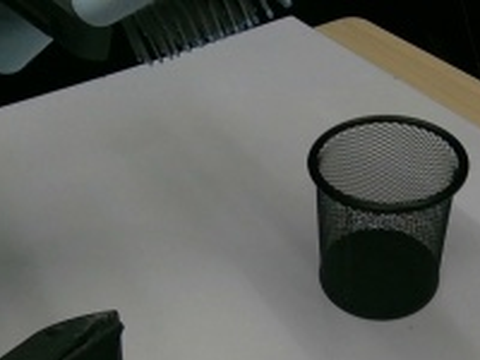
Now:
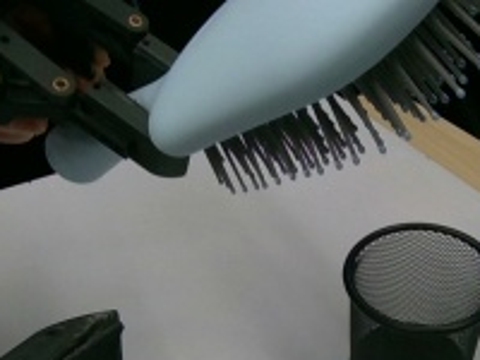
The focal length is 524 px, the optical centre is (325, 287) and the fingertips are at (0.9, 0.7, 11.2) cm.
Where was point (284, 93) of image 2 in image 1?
out of view
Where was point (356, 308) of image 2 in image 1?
[322, 197]
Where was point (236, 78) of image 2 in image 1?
out of view
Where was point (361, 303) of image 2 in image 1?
[326, 187]
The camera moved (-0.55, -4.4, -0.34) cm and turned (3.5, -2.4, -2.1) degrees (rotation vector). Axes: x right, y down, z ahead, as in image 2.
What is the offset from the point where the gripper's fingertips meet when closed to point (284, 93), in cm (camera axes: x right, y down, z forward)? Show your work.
Match in image 1: out of view, so can't triangulate
Depth by eye ≈ 13.7 cm
Right of the camera = (x - centre x) * depth / focal length = (284 - 325) * 13.7 / 524 = -1.1 cm
Down from the camera = (y - centre y) * depth / focal length = (93 - 287) * 13.7 / 524 = -5.1 cm
From the fingertips = (right, down, depth) - fingertips = (-1.1, -5.1, 13.7) - (0.9, 0.7, 11.2) = (-2.0, -5.8, 2.5) cm
Between the fingers? no
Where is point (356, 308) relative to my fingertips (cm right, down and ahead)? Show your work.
Match in image 1: (322, 197)
Lens distortion: small
With the camera's turn undone = (322, 197) rotated by (-3.5, 2.4, 2.1) degrees = (347, 230)
Shift in y = 230 - 308 = -78 px
Pixels from centre = 230 - 287 = -57 px
Depth = (focal length * move down - pixels from centre * move ahead) / shift = (524 * (-4.4) - (-57) * (-0.34)) / (-78) = (-2305.6 - 19.38) / (-78) = -2324.98 / (-78) = 29.8 cm
Right of the camera = (x - centre x) * depth / focal length = (356 - 325) * 29.8 / 524 = 1.8 cm
Down from the camera = (y - centre y) * depth / focal length = (308 - 287) * 29.8 / 524 = 1.2 cm
From the fingertips = (right, down, depth) - fingertips = (1.8, 1.2, 29.8) - (0.9, 0.7, 11.2) = (0.9, 0.5, 18.6) cm
Between the fingers? no
